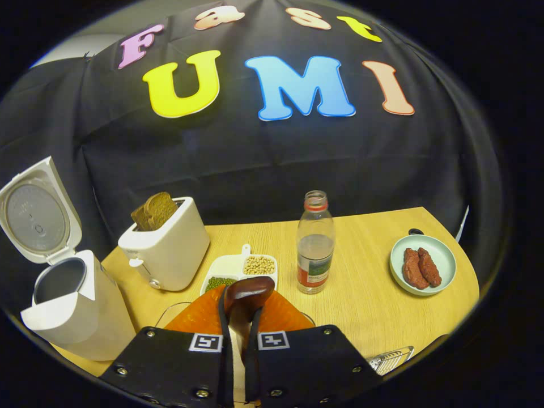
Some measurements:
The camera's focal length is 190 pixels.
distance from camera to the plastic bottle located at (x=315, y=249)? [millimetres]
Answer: about 265 mm
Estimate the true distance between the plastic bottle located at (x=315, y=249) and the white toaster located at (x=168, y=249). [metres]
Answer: about 0.276 m
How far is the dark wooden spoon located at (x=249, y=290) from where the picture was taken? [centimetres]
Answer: about 9.4 cm
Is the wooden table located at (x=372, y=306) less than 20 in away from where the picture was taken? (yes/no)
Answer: yes
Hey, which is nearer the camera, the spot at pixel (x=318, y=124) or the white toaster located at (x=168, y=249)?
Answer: the white toaster located at (x=168, y=249)
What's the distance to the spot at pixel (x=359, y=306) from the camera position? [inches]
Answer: about 10.6 in
